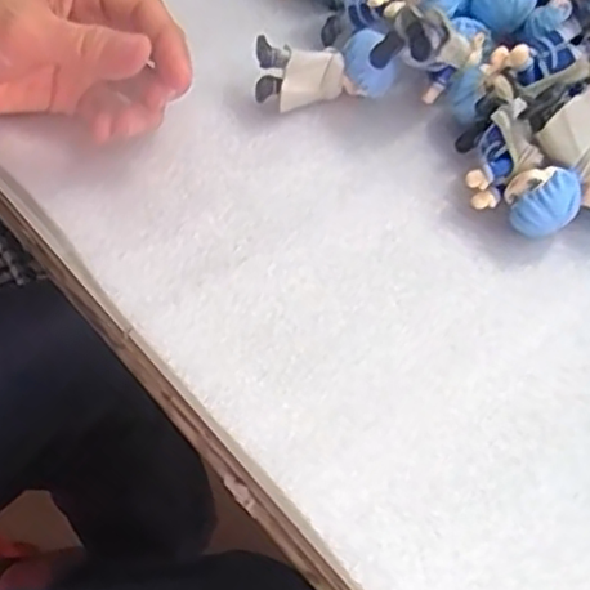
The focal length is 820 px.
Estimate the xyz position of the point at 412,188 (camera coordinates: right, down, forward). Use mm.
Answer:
(50, -45, 366)

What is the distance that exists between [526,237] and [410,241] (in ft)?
0.15

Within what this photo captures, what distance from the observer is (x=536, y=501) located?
28.1cm

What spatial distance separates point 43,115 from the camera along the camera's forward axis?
1.221ft

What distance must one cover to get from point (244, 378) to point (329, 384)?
31mm

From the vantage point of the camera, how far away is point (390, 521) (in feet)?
0.89

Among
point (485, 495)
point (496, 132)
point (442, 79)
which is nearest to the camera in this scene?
point (485, 495)

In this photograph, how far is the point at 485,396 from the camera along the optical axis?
0.30m

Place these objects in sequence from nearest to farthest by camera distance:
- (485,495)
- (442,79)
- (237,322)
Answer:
(485,495) → (237,322) → (442,79)

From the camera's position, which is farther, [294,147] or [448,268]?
[294,147]

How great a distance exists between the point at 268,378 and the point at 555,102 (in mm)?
157

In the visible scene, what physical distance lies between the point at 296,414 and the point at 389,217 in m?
0.10

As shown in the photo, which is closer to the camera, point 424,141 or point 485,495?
point 485,495

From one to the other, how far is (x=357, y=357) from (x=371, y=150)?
112 mm

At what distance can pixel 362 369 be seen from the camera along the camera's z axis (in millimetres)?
305

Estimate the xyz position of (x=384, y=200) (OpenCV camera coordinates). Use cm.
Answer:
(3.7, -3.9, 35.8)

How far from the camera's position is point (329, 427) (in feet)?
0.95

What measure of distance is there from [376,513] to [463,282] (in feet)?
0.35

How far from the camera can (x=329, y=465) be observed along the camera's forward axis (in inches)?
10.92

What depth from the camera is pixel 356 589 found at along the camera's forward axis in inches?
9.98

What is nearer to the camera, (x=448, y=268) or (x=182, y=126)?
(x=448, y=268)

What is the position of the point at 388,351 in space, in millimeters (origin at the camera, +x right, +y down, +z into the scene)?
(34, 21, 311)

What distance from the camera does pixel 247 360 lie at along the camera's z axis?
30.5 centimetres
